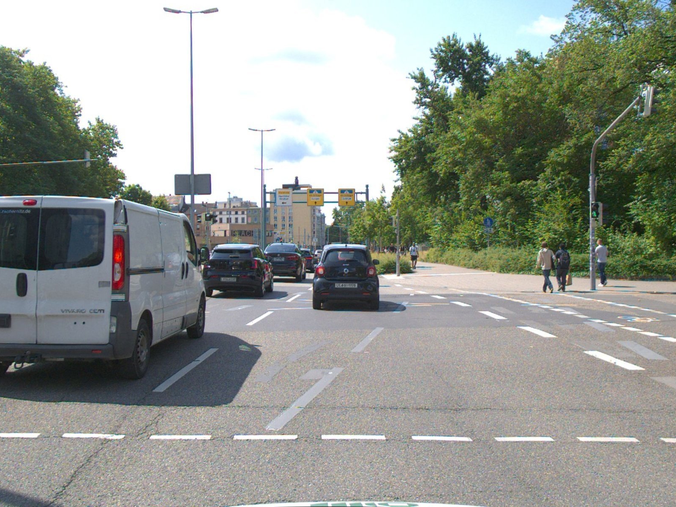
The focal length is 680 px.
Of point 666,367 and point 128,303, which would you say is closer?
point 128,303

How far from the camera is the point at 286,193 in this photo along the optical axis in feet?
232

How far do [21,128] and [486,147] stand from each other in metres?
35.1

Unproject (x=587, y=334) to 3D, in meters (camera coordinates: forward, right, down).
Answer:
(12.09, 4.40, 1.36)

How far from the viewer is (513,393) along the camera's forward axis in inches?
287

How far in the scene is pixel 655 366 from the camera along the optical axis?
356 inches

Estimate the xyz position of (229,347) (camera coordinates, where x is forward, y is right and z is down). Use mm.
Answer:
(10260, -1640, 1344)

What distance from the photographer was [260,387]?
7.30m

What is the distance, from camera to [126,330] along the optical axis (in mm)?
6978

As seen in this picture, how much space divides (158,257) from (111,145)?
6216 centimetres

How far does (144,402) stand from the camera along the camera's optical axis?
6636 millimetres

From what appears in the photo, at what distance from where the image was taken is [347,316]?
1473cm

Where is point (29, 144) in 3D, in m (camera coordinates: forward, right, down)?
(51.31, -23.38, -7.84)

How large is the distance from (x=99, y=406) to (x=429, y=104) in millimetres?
56068

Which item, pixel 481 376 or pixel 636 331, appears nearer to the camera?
pixel 481 376

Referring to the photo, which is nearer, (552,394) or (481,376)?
(552,394)

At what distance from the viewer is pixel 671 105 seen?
85.6ft

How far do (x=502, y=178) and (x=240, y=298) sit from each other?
74.4 feet

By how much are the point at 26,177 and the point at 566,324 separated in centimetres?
5019

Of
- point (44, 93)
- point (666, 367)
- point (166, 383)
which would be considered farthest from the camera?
point (44, 93)

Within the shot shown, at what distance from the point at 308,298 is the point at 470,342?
9.55 metres

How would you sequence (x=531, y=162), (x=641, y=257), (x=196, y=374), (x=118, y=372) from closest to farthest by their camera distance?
(x=118, y=372) → (x=196, y=374) → (x=641, y=257) → (x=531, y=162)

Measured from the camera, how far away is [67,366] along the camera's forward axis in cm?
653
